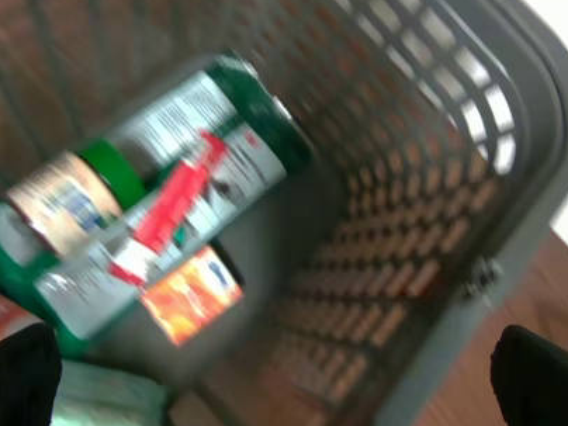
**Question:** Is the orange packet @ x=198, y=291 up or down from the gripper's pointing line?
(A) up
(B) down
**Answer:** B

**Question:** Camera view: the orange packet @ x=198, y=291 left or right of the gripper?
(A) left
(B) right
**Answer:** A

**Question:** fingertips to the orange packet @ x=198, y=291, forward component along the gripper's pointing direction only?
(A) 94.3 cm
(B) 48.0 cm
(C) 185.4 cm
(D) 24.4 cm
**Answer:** D

